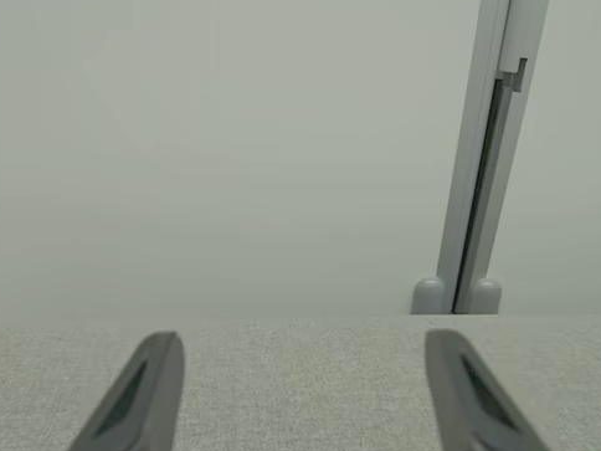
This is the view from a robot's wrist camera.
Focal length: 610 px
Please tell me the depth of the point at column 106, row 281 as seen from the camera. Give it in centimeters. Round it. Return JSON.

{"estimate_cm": 75}

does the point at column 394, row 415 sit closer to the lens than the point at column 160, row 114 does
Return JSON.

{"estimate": true}

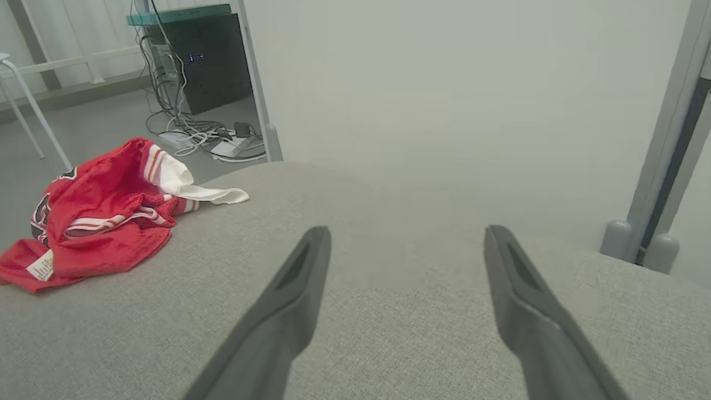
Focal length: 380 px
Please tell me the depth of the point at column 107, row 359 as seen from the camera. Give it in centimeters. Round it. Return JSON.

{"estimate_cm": 32}

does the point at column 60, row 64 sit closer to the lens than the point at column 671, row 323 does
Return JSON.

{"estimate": false}

